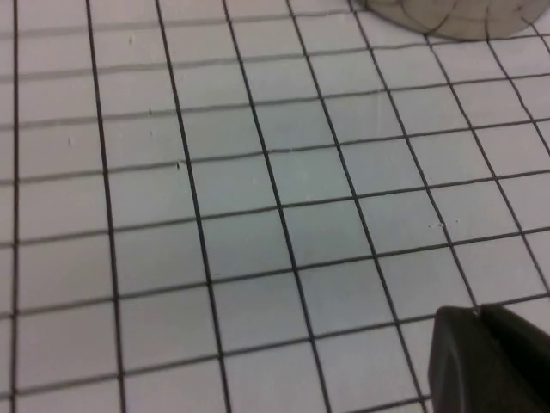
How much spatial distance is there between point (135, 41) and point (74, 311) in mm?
198

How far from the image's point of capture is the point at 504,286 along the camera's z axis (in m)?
0.306

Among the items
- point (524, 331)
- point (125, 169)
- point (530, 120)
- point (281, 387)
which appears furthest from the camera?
point (530, 120)

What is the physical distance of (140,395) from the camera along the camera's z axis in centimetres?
25.0

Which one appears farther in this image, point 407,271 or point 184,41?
point 184,41

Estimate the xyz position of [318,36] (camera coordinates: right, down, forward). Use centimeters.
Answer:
(3.5, -13.4, 39.3)

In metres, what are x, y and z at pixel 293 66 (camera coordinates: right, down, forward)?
(0.016, -0.106, 0.375)

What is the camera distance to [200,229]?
30.0 cm

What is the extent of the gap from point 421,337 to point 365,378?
1.58 inches

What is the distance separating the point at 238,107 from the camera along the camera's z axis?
349 mm

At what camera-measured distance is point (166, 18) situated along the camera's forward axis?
383 millimetres

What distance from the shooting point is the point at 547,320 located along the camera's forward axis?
0.300 meters

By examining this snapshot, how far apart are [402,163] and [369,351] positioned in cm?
12.9

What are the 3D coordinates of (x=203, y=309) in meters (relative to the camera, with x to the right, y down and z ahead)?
(-0.036, 0.051, 0.275)

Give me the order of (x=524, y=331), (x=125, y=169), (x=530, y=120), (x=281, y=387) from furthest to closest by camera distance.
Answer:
(x=530, y=120) → (x=125, y=169) → (x=281, y=387) → (x=524, y=331)

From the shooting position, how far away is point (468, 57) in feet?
1.316

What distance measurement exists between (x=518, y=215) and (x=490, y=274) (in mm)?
50

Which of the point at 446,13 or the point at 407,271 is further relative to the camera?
the point at 446,13

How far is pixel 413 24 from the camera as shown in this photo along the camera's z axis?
0.402 meters

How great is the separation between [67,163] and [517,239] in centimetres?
27.7

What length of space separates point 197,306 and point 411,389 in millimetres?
119

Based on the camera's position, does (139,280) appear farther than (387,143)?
No

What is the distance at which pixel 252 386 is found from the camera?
0.259m
